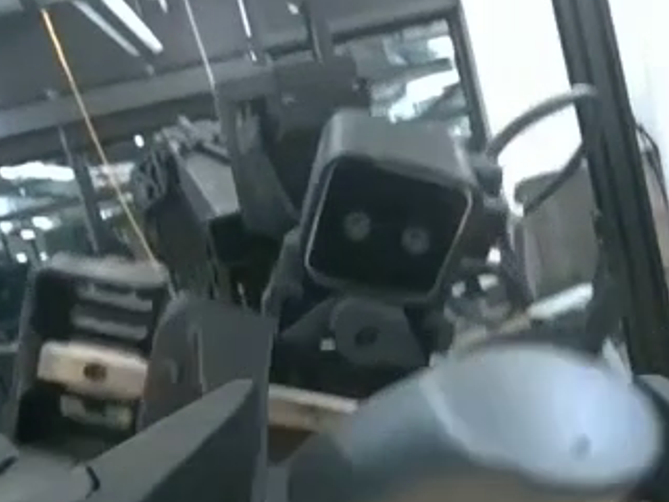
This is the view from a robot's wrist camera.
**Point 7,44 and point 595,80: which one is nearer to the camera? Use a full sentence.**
Comparing how far point 7,44 and point 595,80 are from the camera, the nearer is point 595,80.

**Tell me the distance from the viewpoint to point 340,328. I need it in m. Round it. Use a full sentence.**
Point 340,328 lies at roughly 0.2 meters from the camera.

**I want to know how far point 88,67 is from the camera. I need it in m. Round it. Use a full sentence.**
The image puts point 88,67 at a depth of 4.5 meters.

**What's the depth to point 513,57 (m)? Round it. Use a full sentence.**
Point 513,57 lies at roughly 4.3 meters from the camera.

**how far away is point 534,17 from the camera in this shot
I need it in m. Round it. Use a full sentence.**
Point 534,17 sits 4.3 meters from the camera.

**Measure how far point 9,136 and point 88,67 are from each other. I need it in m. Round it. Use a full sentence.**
Between point 9,136 and point 88,67, the distance is 0.7 meters.

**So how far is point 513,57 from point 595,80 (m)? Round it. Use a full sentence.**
In the real scene, point 513,57 and point 595,80 are separated by 4.0 meters, point to point.

